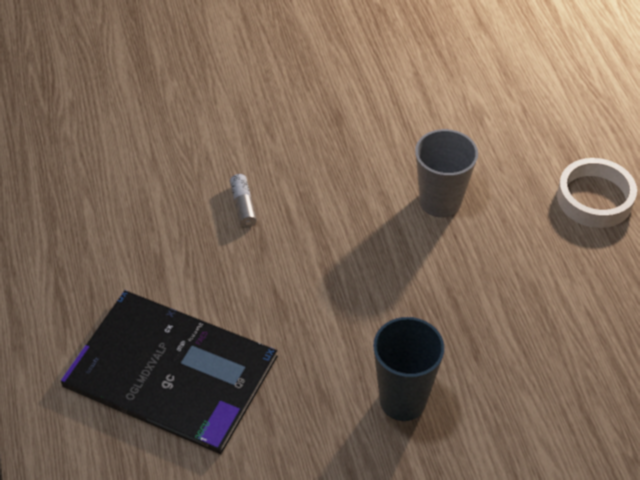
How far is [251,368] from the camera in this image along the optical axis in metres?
1.217

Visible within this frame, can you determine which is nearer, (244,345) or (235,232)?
(244,345)

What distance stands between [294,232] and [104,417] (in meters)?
0.320

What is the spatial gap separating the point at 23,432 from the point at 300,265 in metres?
0.362

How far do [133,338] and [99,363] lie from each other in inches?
1.83

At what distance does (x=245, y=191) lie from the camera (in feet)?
4.478

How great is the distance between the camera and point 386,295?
129.2 centimetres

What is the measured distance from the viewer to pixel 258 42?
156.2 centimetres

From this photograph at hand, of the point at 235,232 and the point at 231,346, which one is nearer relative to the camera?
the point at 231,346

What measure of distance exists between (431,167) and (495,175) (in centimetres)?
9.3

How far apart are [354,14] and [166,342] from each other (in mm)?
603

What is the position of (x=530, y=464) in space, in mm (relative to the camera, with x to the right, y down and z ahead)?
(216, 230, 1158)

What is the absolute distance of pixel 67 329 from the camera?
1.264 metres

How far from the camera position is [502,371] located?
122.8 cm

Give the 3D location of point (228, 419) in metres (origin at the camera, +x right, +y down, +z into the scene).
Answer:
(-0.095, 0.187, 1.178)

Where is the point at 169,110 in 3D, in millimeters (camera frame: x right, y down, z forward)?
(-197, -170, 1480)

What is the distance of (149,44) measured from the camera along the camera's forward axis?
1.560m

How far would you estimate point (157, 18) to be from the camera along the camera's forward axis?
1594 mm

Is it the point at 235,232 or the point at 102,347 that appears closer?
the point at 102,347

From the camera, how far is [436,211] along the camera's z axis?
1.355 meters

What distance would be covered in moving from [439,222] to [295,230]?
17.4 centimetres
